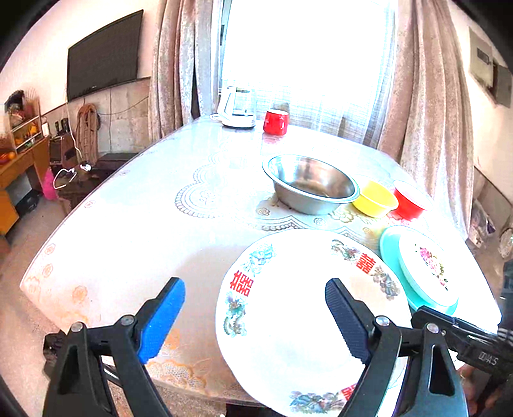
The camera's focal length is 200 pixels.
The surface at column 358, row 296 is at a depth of 0.19 metres.
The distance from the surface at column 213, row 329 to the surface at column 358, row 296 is 0.16 metres.
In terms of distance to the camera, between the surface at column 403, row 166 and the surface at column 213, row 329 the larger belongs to the surface at column 403, row 166.
